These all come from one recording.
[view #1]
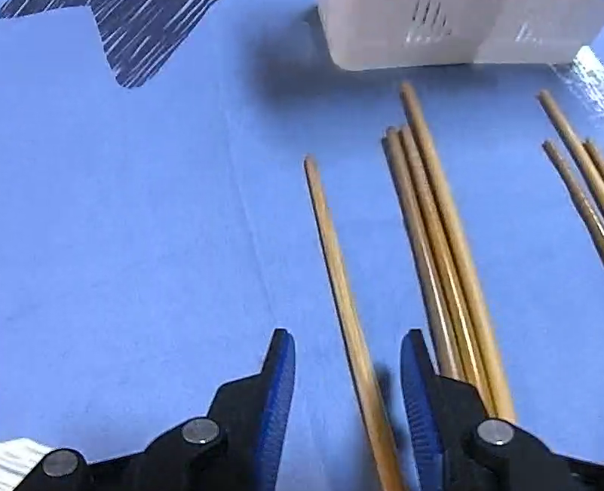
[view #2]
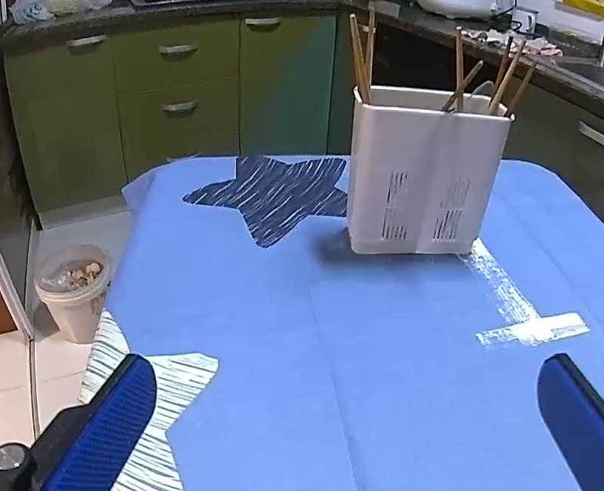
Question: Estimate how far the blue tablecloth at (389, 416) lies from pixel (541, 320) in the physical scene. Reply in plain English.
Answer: About 188mm apart.

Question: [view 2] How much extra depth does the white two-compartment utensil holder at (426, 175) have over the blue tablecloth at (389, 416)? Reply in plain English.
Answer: That's about 98mm.

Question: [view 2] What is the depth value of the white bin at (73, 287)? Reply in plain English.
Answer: Approximately 1221mm.

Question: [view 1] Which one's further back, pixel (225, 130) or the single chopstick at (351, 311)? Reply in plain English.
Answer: My answer is pixel (225, 130).

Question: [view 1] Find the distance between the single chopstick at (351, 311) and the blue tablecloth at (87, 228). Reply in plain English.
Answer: My estimate is 103mm.

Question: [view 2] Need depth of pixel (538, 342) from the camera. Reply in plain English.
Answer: Approximately 370mm.

